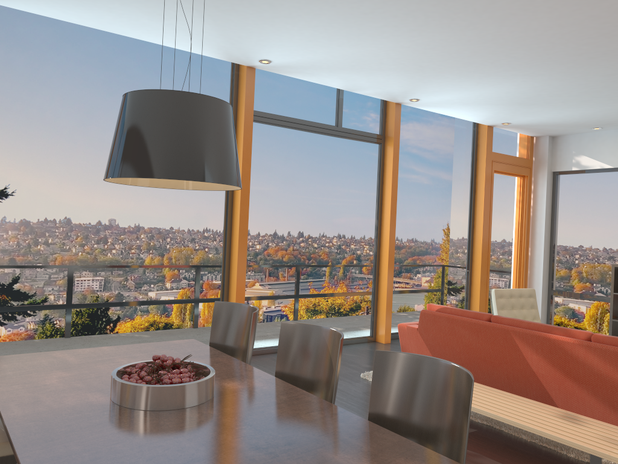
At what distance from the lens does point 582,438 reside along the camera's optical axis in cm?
296

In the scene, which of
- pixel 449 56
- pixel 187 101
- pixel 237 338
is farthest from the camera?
pixel 449 56

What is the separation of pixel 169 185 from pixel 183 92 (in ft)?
1.95

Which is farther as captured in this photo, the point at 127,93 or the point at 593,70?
the point at 593,70

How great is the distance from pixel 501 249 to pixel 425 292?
5.81 ft

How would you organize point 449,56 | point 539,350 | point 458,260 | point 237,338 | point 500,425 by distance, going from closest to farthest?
point 237,338
point 539,350
point 500,425
point 449,56
point 458,260

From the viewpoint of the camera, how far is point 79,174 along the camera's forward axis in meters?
4.92

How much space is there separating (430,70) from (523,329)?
2.94m

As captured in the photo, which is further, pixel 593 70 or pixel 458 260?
pixel 458 260

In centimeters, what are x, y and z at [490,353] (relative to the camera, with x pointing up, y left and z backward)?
(-95, -137, -404)

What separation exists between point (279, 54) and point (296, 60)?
216mm

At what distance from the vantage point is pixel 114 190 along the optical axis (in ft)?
16.8

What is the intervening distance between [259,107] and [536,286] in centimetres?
560

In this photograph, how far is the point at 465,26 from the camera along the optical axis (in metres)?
4.36

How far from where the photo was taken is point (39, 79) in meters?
4.71

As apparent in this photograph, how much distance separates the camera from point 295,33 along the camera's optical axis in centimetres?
468

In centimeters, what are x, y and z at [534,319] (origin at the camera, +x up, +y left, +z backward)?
(-113, -278, -660)

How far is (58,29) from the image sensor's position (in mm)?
4793

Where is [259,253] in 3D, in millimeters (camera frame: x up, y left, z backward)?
(-296, 564, -6065)

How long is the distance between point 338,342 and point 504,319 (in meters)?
2.04

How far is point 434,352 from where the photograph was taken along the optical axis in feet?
14.8

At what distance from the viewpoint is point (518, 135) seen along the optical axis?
879 centimetres
